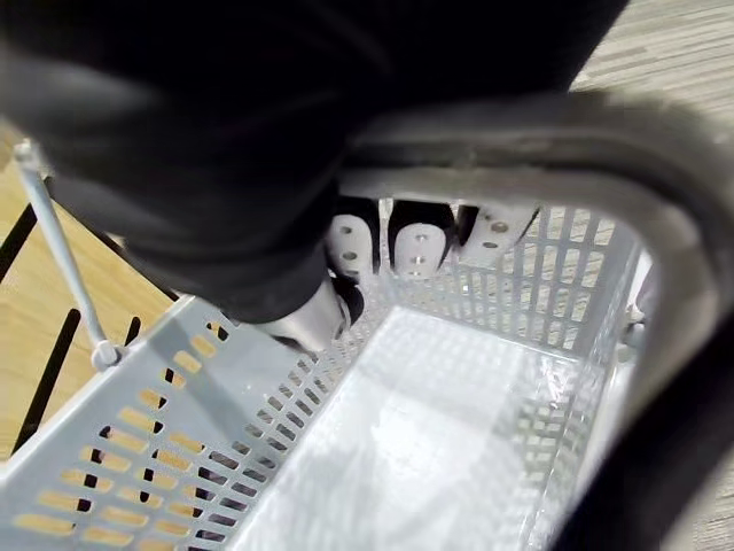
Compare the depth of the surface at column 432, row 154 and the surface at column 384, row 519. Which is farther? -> The surface at column 384, row 519.
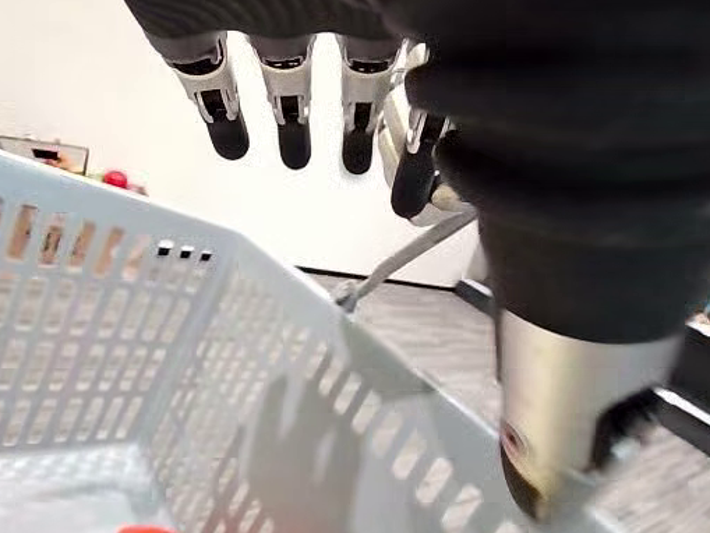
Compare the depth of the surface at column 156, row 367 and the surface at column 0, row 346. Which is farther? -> The surface at column 156, row 367.
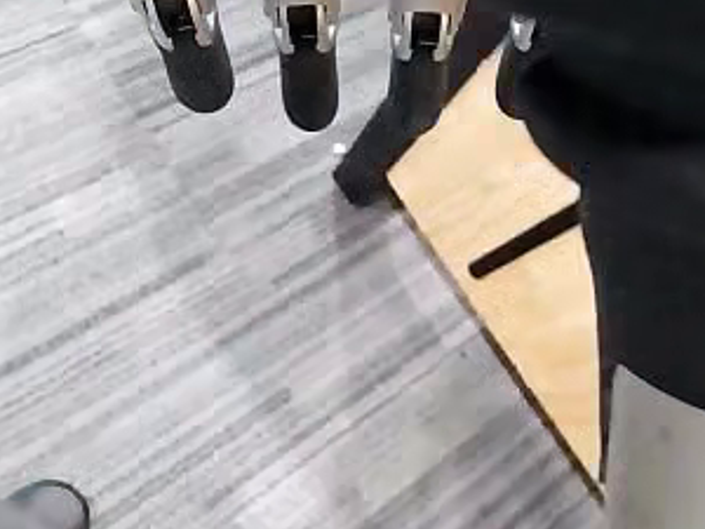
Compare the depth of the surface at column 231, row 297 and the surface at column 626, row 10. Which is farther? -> The surface at column 231, row 297.
